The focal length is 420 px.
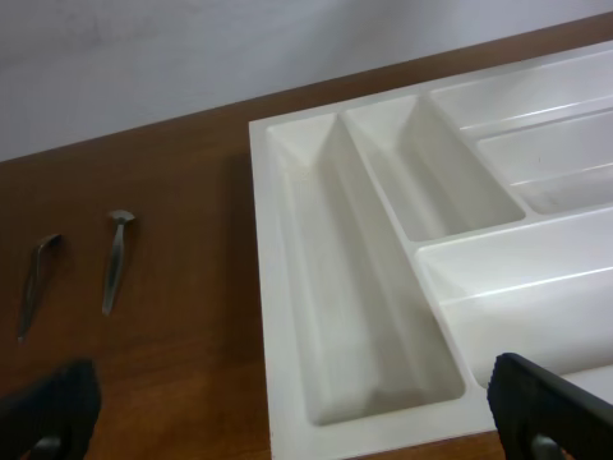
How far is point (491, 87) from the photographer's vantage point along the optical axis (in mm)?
416

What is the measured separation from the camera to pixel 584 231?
266 mm

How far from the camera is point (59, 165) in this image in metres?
0.547

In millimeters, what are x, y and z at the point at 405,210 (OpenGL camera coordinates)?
(87, 17, -368)

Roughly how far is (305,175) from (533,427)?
37.1 cm

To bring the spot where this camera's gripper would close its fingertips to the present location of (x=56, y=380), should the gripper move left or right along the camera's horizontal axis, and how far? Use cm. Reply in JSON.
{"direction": "left", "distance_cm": 4.6}

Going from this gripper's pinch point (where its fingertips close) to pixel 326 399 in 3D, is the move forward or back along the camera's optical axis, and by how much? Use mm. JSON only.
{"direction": "forward", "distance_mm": 157}

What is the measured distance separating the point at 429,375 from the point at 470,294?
0.229ft

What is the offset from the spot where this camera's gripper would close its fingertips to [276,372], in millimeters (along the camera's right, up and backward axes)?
(-14, -43, -129)

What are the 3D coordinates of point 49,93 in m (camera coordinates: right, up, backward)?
(-0.357, 0.188, -0.563)

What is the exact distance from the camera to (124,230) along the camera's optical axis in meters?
0.408

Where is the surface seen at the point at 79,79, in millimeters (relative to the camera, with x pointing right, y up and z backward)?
(-312, 207, -561)

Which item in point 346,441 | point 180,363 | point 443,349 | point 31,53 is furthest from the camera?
point 31,53

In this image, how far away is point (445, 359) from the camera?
0.227 meters

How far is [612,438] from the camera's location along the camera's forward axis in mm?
61

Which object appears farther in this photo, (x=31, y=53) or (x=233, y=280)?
(x=31, y=53)

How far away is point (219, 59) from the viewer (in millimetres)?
576

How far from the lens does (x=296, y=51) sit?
587 millimetres

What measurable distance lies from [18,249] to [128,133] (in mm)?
237

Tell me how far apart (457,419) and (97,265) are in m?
0.322

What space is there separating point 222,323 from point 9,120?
0.503 metres

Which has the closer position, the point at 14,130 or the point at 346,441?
the point at 346,441

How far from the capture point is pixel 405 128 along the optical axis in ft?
1.400

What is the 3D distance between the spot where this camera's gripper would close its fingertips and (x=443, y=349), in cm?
15.6

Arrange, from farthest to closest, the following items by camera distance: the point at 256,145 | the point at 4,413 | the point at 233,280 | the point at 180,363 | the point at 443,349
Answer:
the point at 256,145
the point at 233,280
the point at 180,363
the point at 443,349
the point at 4,413

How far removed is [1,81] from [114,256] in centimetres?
36.4

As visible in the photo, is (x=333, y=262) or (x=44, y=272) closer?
(x=333, y=262)
